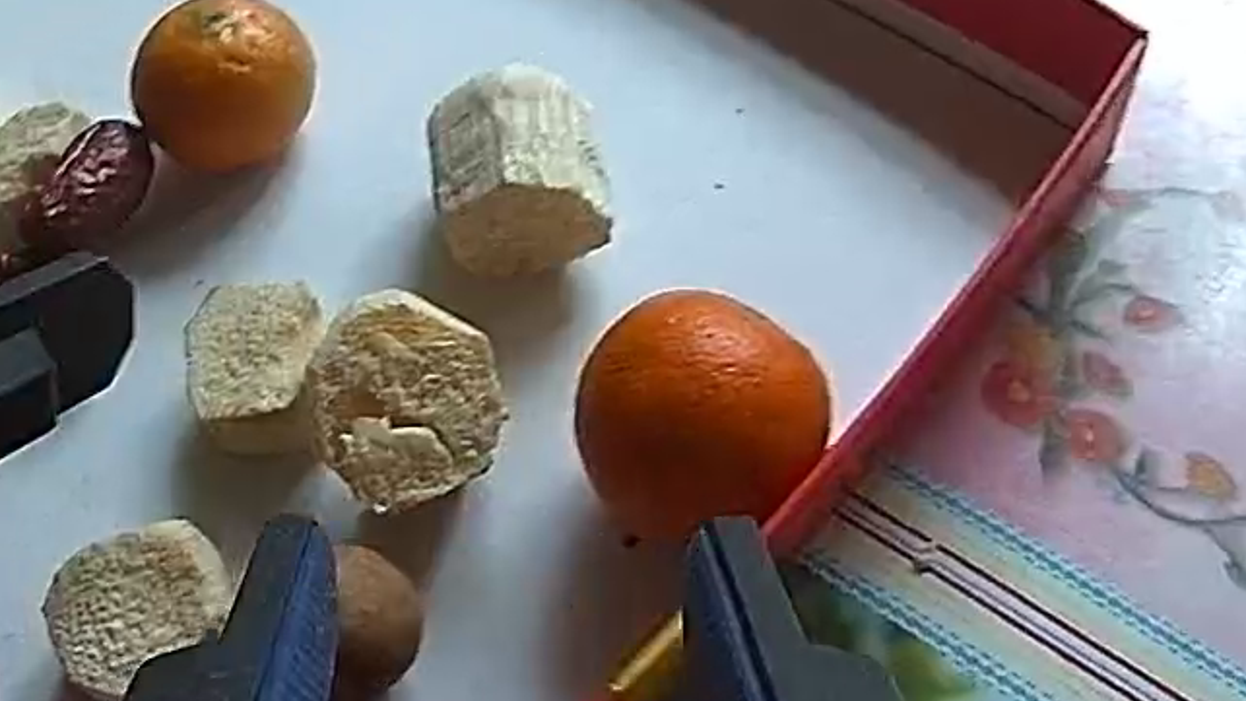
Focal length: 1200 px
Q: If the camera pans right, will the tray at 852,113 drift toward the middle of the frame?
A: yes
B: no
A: A
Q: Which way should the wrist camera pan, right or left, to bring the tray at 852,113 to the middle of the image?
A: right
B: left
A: A
